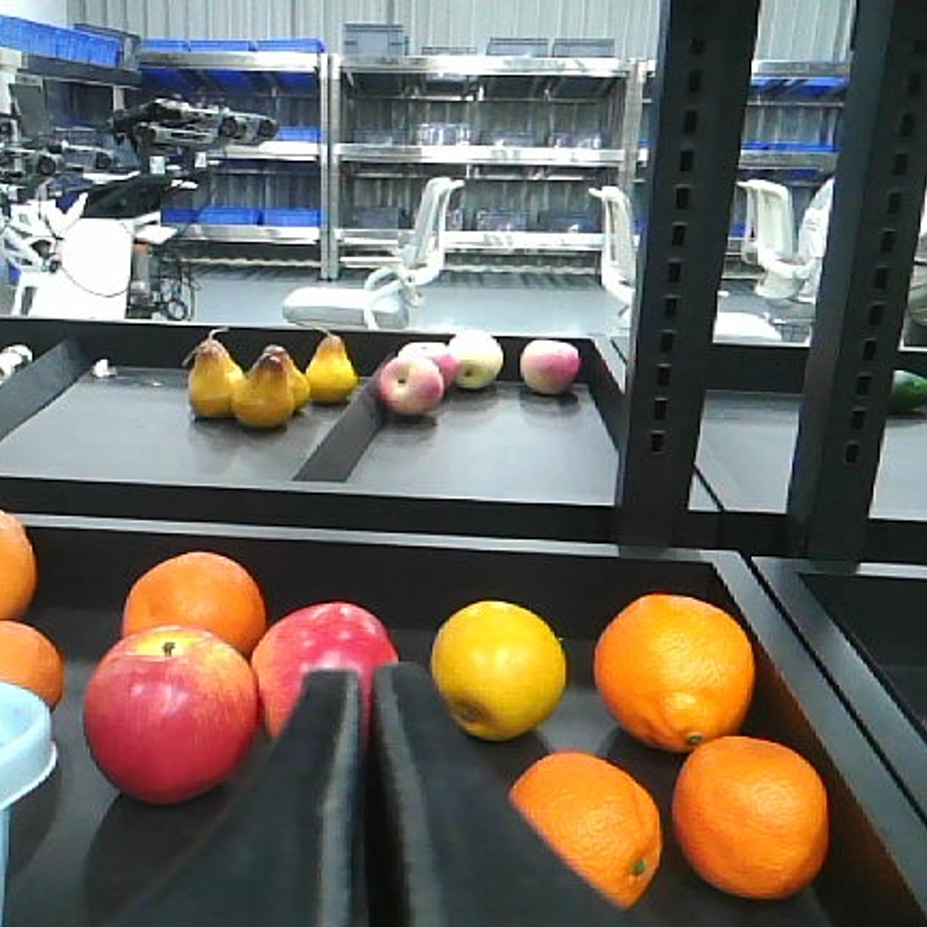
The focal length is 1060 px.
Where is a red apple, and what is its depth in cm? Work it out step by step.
Location: (172, 705)
Edges: (84, 715), (257, 715)
Size in pixels = 257 - 84 = 173 px
Physical size ≈ 9.3 cm
Distance = focal length · physical size / size in pixels = 1060 · 9.3 / 173 = 57.0 cm
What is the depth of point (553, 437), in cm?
129.6
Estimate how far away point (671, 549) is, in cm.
79.3
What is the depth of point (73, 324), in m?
1.598
